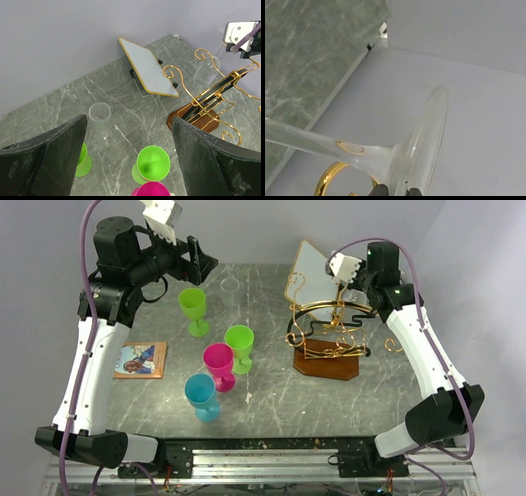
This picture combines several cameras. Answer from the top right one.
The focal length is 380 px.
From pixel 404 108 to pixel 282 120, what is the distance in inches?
6.83

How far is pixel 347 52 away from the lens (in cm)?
56.8

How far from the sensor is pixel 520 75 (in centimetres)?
54.1

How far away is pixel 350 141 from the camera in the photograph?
0.553m

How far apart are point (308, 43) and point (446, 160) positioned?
232 mm

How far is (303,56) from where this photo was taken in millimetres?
501

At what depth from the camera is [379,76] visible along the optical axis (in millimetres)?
620

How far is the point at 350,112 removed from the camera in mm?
588

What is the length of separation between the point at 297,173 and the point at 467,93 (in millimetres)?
267

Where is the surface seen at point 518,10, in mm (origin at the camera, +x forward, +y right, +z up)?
(477, 152, 107)

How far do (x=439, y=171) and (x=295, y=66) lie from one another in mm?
225

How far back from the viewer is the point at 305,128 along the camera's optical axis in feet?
1.769

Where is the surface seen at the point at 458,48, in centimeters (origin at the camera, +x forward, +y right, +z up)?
(57.7, 9.4, 7.2)

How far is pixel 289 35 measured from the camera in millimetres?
476

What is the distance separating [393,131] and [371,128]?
1.43 inches

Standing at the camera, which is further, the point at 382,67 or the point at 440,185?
the point at 382,67

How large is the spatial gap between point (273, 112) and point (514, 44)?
12.78 inches

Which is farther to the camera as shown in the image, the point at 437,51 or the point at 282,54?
the point at 437,51

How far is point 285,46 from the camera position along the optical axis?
1.554 ft

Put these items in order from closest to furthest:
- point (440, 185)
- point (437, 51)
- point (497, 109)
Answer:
1. point (440, 185)
2. point (497, 109)
3. point (437, 51)

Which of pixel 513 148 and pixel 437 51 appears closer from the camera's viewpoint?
pixel 513 148

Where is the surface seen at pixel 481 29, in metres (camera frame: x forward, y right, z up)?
(0.530, 0.117, 0.092)

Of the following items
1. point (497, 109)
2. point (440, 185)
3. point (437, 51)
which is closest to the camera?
point (440, 185)
